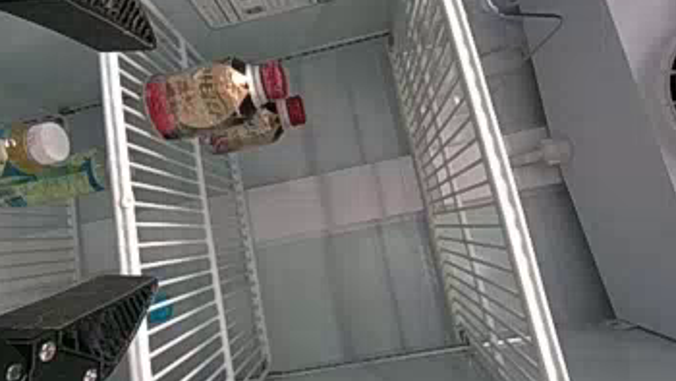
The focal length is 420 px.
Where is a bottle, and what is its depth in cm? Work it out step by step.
Position in the image: (201, 99)
Edges: (148, 112), (287, 80)
Span in pixels = √((287 − 148)² + (112 − 80)²) = 143 px
Real span ≈ 13.2 cm
Distance from the camera = focal length × real span ÷ span in pixels = 420 × 13.2 ÷ 143 = 38.8 cm
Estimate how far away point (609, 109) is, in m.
0.463
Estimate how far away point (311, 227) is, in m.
0.636
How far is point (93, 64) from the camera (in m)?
0.569
